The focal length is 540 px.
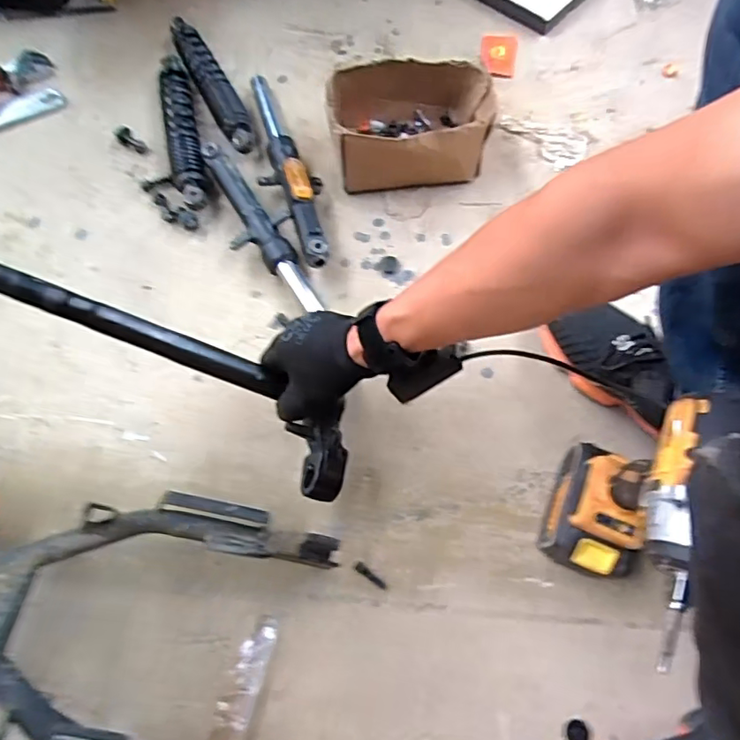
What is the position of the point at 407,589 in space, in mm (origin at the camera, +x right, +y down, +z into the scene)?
(39, 228, 559)

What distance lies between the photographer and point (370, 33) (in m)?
0.88

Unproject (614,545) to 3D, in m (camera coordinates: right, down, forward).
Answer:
(0.226, 0.162, 0.497)

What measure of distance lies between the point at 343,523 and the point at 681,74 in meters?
0.84

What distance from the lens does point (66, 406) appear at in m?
0.64

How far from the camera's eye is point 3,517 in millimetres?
597

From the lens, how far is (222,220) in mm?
735

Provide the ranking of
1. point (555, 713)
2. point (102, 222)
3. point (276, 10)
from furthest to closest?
point (276, 10) → point (102, 222) → point (555, 713)

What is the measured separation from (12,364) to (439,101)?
672 mm

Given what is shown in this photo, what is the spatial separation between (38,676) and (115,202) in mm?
587

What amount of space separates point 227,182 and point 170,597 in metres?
0.51

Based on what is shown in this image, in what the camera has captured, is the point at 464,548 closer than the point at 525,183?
Yes

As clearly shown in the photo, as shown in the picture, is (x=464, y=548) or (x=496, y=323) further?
(x=464, y=548)

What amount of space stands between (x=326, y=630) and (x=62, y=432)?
0.38 m

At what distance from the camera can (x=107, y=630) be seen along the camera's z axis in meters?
0.54

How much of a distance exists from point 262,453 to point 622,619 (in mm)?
417

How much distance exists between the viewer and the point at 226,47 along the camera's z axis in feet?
2.73

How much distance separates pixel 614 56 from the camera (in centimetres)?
85.0

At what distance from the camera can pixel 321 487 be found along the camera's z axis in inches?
20.65

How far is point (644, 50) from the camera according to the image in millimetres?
858

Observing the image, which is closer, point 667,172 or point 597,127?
point 667,172

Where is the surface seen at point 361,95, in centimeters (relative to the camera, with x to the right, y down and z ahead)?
(-1.2, -39.4, 77.2)

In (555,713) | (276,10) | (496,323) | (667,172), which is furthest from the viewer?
(276,10)
